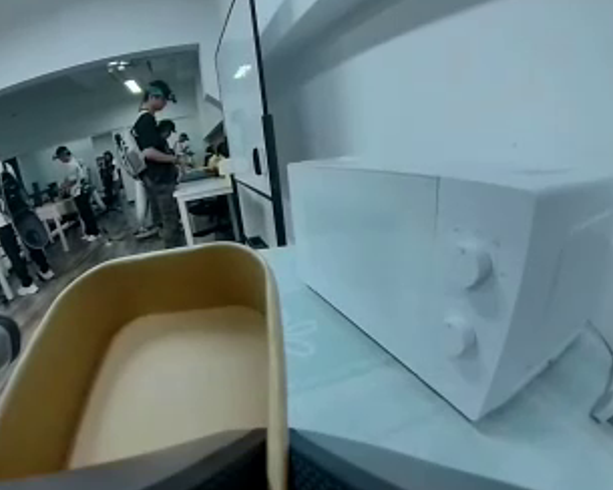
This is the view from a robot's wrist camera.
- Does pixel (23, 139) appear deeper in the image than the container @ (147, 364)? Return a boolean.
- true
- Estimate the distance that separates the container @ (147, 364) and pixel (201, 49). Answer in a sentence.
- In the real scene, the container @ (147, 364) and pixel (201, 49) are separated by 318 centimeters, point to point.
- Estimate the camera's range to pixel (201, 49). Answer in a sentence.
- The range from the camera to pixel (201, 49) is 254 centimeters.
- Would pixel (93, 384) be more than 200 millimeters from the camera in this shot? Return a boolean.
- false
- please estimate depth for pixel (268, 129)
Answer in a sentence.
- The range from the camera to pixel (268, 129) is 106 centimeters.
